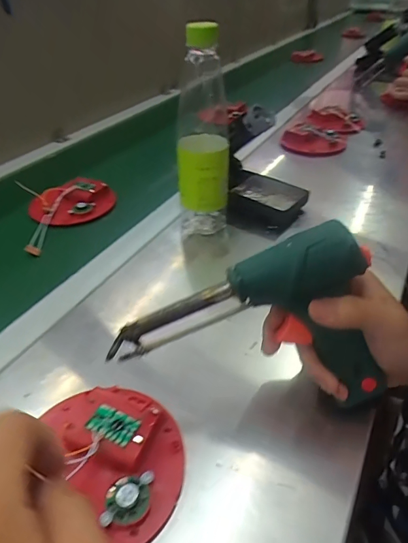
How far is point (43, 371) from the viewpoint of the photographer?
1.159ft

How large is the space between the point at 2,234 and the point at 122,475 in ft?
1.399

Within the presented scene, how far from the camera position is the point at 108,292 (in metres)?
0.449

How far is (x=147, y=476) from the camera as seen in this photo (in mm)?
265

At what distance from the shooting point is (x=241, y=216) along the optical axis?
554 mm

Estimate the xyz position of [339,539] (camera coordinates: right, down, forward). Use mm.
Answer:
(87, 173, 255)

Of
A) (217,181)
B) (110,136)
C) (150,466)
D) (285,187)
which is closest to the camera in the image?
(150,466)

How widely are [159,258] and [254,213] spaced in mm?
150

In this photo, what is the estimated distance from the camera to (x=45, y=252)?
56.6 centimetres

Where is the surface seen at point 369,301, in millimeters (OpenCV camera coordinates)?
(115, 21, 273)

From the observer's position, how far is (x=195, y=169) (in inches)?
18.31

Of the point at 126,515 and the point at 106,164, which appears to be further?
the point at 106,164

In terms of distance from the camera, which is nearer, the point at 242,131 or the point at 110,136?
the point at 242,131

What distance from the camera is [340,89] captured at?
1.071 meters

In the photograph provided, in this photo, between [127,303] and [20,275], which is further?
[20,275]

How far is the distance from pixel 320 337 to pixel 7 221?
0.483 meters

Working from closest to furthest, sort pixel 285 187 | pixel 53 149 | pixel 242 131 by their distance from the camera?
1. pixel 242 131
2. pixel 285 187
3. pixel 53 149

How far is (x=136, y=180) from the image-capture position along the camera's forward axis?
2.429ft

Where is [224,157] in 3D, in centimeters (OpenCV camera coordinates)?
(2.5, -13.9, 48.2)

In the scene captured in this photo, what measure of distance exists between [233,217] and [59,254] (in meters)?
0.256

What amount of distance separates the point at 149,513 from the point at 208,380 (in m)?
0.159

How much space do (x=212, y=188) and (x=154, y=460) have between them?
320 mm

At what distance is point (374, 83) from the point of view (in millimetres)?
1091
